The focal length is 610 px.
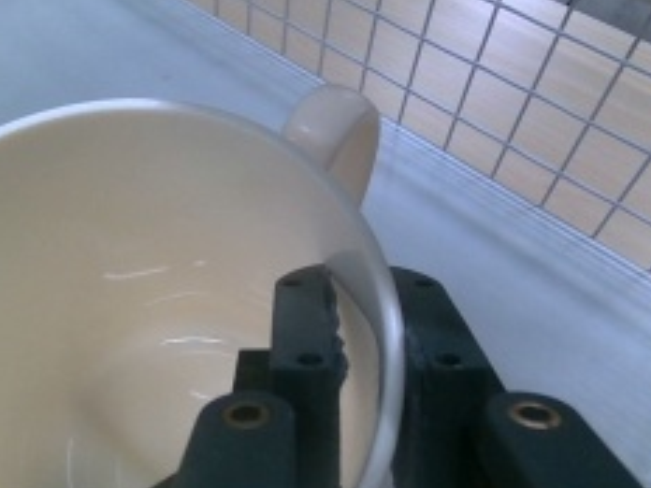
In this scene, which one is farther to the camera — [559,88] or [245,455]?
[559,88]

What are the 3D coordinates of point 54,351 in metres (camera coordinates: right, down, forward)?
(-0.075, 0.030, 0.165)

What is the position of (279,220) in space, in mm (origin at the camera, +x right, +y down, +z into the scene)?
(-10, -5, 137)

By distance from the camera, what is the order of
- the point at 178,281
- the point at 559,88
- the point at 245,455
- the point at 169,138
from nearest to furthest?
the point at 245,455 → the point at 169,138 → the point at 178,281 → the point at 559,88

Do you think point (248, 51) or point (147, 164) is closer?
point (147, 164)

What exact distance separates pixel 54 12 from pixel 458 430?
1.134ft

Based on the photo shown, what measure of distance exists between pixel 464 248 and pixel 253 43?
171mm

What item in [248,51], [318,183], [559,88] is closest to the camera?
[318,183]

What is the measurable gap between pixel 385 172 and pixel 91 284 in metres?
0.15

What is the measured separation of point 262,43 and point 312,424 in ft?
0.97

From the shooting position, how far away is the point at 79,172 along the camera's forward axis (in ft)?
0.45

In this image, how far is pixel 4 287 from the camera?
144 millimetres

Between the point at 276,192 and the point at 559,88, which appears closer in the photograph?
the point at 276,192

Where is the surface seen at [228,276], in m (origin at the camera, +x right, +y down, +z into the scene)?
(-0.027, 0.009, 0.169)

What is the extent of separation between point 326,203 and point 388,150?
0.587 feet

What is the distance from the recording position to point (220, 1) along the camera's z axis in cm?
38.1

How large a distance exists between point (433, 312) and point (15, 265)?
0.344 feet

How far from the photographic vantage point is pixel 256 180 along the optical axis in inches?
5.12

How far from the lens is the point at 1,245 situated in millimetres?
136

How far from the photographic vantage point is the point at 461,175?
0.28m

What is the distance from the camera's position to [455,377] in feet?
0.25

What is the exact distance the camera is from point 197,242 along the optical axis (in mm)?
163

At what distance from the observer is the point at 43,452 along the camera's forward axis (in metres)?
0.16
